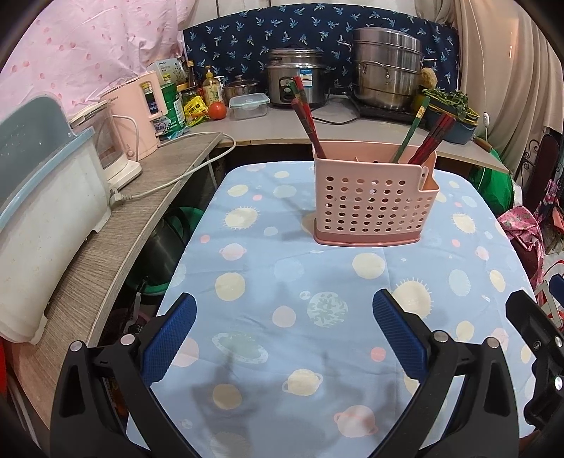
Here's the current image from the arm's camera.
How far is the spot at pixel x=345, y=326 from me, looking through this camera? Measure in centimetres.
23.8 cm.
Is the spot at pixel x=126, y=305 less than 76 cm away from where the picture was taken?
Yes.
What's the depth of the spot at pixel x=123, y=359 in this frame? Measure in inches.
1.9 in.
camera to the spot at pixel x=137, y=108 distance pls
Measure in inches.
17.1 in.
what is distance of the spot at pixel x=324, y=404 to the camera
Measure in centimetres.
17.3 cm.
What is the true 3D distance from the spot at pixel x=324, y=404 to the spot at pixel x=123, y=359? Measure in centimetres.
21.6 cm.
